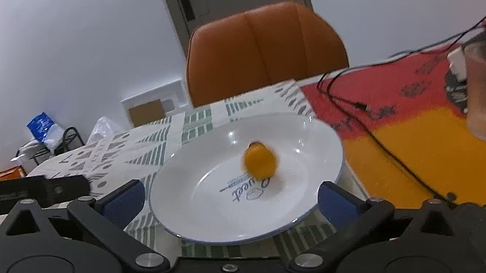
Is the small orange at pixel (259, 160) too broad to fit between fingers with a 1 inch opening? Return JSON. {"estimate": true}
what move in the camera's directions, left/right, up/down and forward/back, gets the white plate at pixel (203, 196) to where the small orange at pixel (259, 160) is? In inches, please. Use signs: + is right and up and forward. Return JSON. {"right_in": 2.4, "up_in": 1.8, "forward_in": -0.7}
